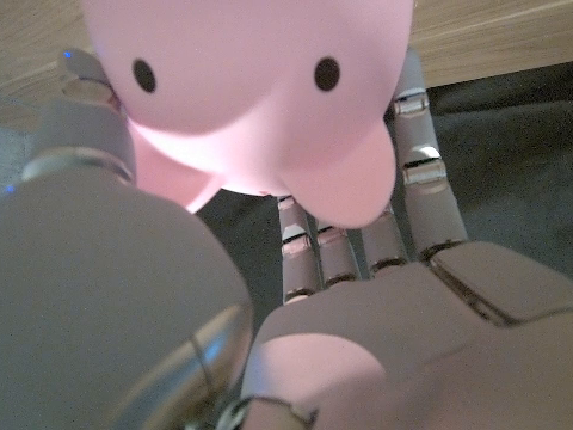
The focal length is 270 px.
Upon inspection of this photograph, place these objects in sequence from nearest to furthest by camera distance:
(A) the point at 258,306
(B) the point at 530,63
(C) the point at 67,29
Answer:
(C) the point at 67,29
(B) the point at 530,63
(A) the point at 258,306

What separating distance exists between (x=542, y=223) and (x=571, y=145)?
0.118 m

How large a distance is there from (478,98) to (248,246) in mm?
548

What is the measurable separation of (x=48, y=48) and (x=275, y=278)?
51.6 cm

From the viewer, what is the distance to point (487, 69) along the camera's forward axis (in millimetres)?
413

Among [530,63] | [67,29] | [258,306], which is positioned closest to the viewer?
[67,29]

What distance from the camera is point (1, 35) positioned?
0.337 meters

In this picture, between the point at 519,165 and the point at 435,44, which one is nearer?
the point at 435,44

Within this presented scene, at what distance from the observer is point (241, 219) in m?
0.679

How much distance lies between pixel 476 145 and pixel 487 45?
0.494ft

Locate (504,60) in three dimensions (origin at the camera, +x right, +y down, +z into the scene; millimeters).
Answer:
(329, -214, 384)

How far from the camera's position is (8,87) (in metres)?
0.472

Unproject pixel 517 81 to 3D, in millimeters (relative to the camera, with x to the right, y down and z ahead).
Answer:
(381, -201, 418)

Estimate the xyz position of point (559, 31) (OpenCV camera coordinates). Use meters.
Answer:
(0.346, -0.213, 0.320)

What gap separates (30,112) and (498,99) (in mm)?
905

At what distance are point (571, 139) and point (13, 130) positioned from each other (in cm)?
128.3

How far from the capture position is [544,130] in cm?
40.3

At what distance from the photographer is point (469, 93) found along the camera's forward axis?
446 mm

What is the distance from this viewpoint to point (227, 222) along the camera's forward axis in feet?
2.299

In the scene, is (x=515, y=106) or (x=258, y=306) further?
(x=258, y=306)

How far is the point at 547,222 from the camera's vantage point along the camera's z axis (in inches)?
15.95

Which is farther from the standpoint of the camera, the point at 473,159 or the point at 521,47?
the point at 473,159

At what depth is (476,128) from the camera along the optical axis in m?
0.445
